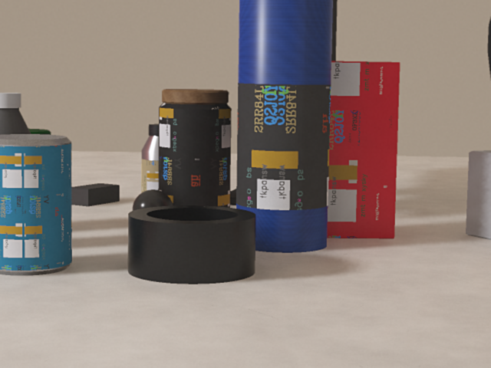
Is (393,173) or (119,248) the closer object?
(119,248)

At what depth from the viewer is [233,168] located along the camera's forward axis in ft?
5.709

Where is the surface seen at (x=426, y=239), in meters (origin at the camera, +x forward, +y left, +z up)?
(1.043, -0.182, -0.056)

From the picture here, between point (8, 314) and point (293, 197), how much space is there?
33.0cm

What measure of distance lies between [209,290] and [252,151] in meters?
0.202

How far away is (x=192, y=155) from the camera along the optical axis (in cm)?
111.4

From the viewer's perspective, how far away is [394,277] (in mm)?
849

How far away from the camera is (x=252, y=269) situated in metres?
0.847

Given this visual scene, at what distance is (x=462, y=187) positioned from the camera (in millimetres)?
1510

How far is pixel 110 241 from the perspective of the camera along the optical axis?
3.280 ft

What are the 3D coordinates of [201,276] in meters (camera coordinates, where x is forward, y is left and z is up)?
(0.812, 0.035, -0.073)

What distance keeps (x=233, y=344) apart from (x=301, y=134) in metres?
0.345

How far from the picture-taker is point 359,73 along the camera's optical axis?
1023 millimetres

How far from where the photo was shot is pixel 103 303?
0.740 metres

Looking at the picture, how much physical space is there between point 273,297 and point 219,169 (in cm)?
37.3

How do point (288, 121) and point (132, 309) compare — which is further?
point (288, 121)

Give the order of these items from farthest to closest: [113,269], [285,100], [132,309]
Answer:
[285,100]
[113,269]
[132,309]

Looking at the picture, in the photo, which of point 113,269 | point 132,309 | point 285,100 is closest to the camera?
point 132,309

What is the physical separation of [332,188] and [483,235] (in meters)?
0.163

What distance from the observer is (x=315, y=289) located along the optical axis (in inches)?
31.50

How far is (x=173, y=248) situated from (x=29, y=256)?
0.119 m

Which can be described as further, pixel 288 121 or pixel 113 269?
pixel 288 121

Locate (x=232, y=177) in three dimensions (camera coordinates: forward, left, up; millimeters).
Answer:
(1596, 21, 10)
